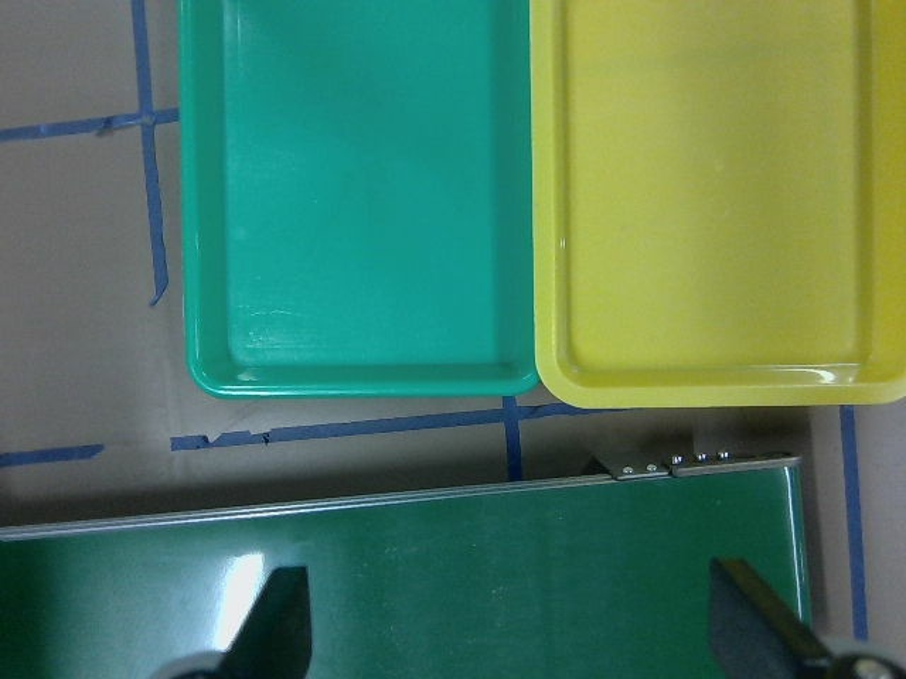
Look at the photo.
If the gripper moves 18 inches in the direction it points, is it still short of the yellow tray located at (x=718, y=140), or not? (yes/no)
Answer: no
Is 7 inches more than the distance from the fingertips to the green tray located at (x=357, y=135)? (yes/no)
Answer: no
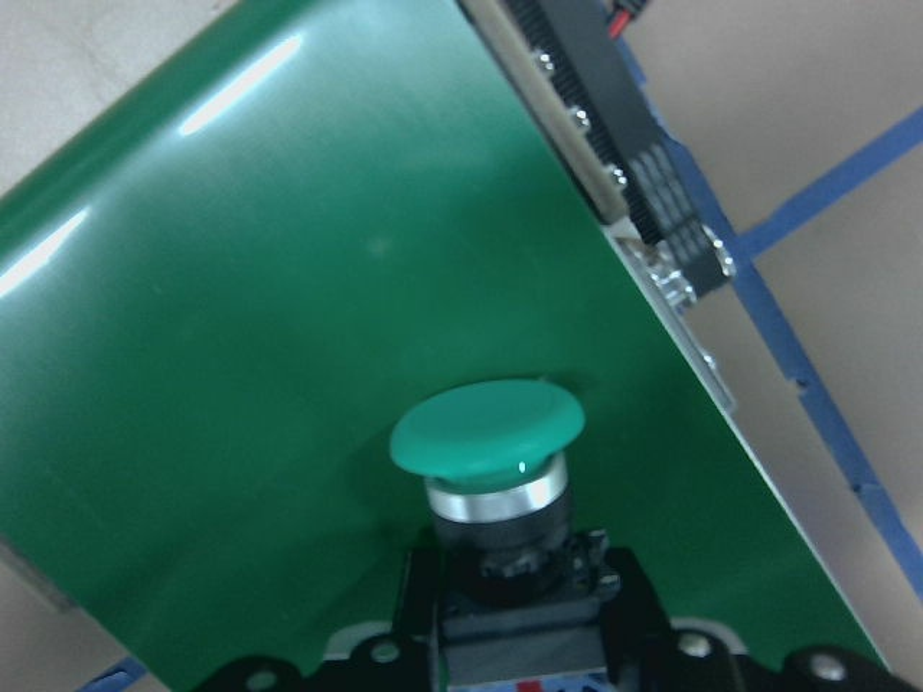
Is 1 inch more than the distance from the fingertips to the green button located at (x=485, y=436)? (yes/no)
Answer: no
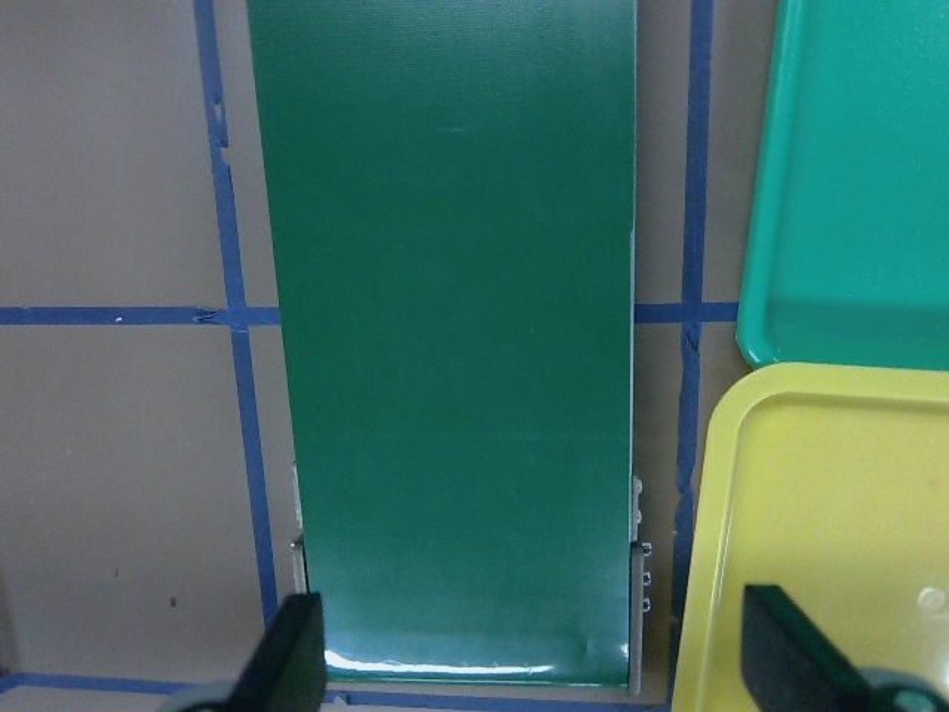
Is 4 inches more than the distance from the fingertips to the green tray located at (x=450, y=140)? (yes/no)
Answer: no
